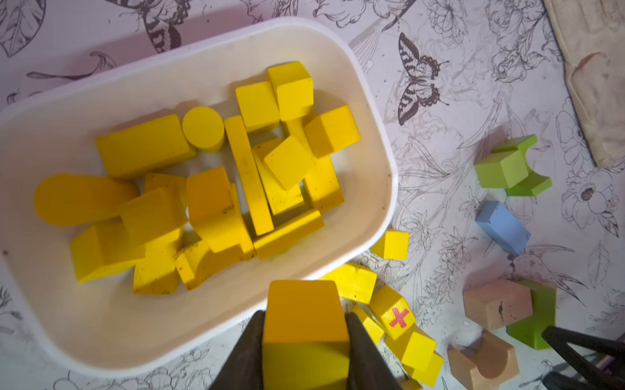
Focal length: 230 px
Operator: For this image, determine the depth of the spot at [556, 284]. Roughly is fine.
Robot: The spot at [556, 284] sits about 31 centimeters away.
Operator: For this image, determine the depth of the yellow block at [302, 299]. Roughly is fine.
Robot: The yellow block at [302, 299] sits about 9 centimeters away.
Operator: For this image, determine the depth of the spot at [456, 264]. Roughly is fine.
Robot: The spot at [456, 264] sits about 27 centimeters away.
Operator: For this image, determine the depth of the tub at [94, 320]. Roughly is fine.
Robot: The tub at [94, 320] sits about 15 centimeters away.
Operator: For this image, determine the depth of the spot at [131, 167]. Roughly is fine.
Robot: The spot at [131, 167] sits about 16 centimeters away.
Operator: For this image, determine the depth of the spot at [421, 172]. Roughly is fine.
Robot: The spot at [421, 172] sits about 26 centimeters away.
